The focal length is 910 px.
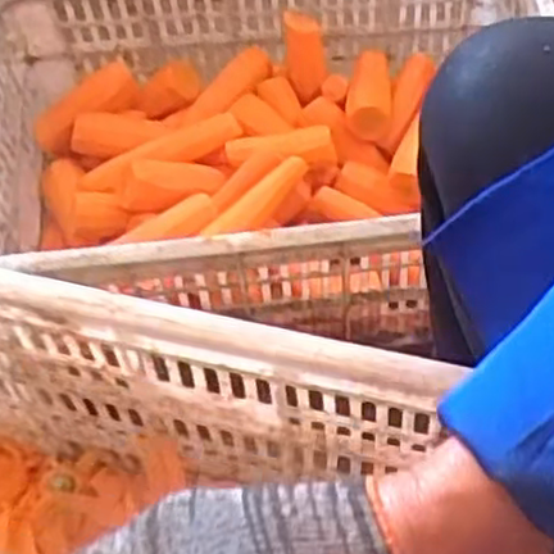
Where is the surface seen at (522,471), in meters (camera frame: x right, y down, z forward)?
(0.082, 0.065, 0.300)

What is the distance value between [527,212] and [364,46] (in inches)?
23.06

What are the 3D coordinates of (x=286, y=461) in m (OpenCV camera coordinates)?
(0.010, 0.138, 0.703)

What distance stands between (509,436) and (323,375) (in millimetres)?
267

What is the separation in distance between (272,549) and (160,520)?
0.145 ft

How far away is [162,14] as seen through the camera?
3.045ft

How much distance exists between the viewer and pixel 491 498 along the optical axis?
1.005ft

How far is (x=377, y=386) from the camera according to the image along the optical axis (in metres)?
0.56

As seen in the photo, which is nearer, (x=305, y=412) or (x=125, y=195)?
(x=305, y=412)

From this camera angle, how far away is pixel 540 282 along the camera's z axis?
1.475ft

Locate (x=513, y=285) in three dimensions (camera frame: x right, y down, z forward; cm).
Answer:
(12.1, 0.4, 45.5)

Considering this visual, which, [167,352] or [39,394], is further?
[39,394]

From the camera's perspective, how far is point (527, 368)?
12.65 inches

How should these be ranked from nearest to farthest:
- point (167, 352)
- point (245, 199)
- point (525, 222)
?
point (525, 222)
point (167, 352)
point (245, 199)

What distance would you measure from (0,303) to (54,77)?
16.82 inches

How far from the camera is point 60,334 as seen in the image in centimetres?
63.4

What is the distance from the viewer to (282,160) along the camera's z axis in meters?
0.84

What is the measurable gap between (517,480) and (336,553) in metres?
0.06

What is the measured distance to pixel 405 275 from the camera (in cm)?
74.8

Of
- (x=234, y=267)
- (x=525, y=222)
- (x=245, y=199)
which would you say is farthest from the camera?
(x=245, y=199)

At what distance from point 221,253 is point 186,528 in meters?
0.38

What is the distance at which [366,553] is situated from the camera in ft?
0.97

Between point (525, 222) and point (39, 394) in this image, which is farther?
point (39, 394)
